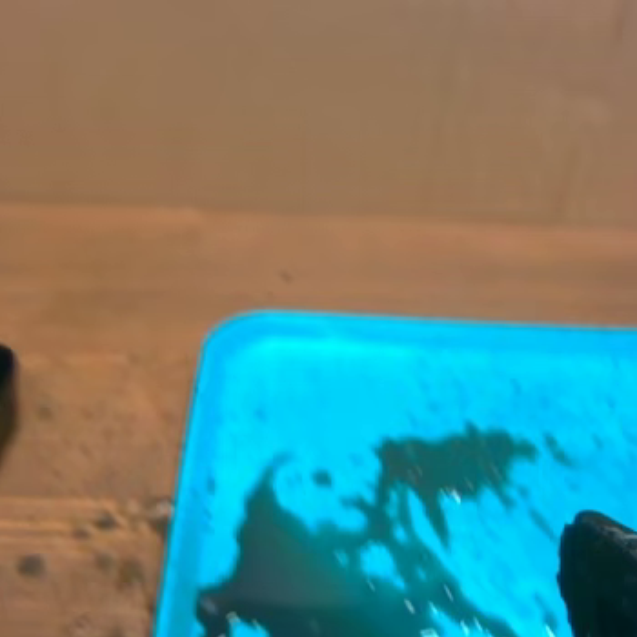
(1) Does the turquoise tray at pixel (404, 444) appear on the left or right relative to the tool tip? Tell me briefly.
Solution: Looks like right.
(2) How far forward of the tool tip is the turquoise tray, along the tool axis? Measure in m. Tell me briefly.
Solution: Still 0.199 m.
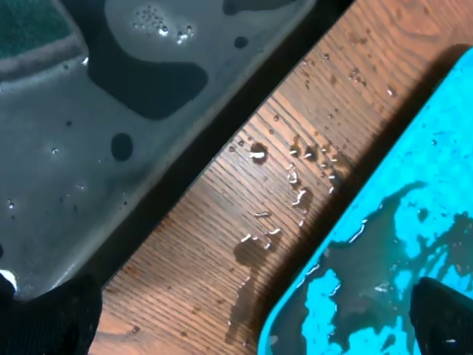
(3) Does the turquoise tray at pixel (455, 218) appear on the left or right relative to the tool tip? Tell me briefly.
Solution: Looks like right.
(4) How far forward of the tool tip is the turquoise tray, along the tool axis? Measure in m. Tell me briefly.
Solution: Still 0.151 m.
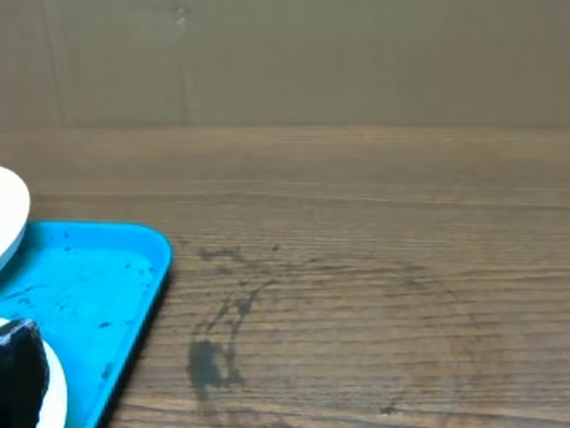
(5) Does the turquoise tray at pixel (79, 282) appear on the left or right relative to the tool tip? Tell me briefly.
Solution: Looks like left.
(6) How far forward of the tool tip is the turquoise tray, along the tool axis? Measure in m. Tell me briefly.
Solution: Still 0.240 m.
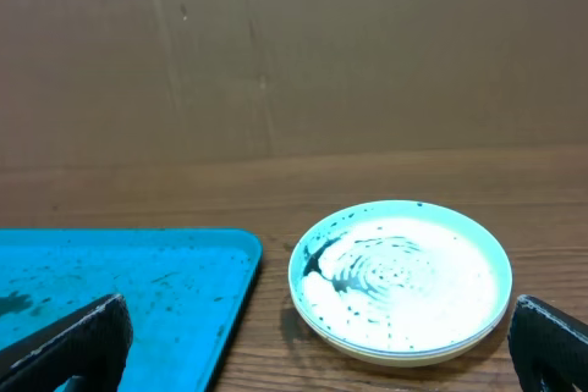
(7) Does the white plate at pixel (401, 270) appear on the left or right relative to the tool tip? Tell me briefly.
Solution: Looks like right.
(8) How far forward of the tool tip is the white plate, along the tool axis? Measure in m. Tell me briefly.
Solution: Still 0.211 m.
